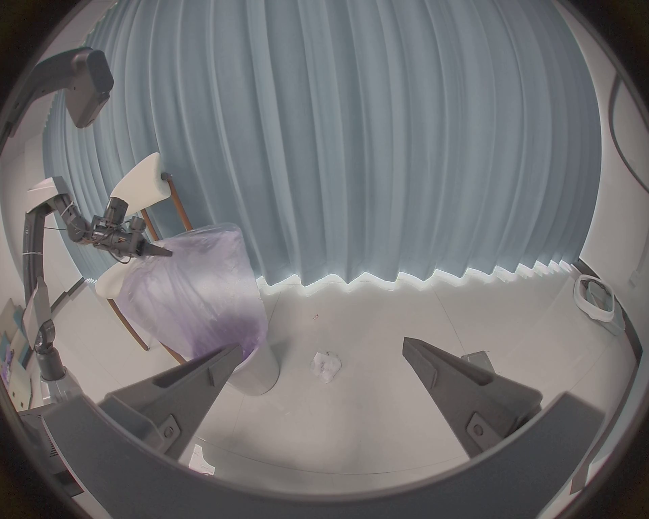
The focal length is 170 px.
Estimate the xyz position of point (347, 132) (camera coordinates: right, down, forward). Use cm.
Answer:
(8.4, -42.9, 51.0)

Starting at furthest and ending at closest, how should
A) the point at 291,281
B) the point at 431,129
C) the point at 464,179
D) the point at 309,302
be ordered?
the point at 291,281 → the point at 309,302 → the point at 464,179 → the point at 431,129

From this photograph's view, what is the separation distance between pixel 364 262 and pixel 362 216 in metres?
0.252

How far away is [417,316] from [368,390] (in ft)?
1.229

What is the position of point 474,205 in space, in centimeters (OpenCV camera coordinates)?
(65.4, -23.6, 59.5)

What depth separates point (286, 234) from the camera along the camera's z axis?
82.1cm

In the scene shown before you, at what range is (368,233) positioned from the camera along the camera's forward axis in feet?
2.610

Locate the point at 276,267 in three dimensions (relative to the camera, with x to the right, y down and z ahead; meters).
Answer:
(-0.241, 0.040, 0.890)

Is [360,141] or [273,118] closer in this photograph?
[273,118]

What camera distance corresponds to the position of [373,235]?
0.785m

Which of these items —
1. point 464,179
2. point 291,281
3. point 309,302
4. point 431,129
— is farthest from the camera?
point 291,281

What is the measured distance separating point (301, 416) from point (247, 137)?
0.972 metres

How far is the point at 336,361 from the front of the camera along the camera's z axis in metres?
0.532

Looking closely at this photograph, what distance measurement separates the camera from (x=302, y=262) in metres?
0.807

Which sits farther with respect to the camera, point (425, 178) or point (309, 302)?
point (309, 302)

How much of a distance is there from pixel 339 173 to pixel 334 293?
554 mm

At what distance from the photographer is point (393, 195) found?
2.030 feet

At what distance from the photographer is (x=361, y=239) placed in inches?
31.45

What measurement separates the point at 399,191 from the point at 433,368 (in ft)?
2.168

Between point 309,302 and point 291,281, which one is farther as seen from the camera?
point 291,281

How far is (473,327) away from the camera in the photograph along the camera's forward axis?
0.564 meters

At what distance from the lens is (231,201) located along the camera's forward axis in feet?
2.424

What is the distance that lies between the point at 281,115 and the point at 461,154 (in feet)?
2.213
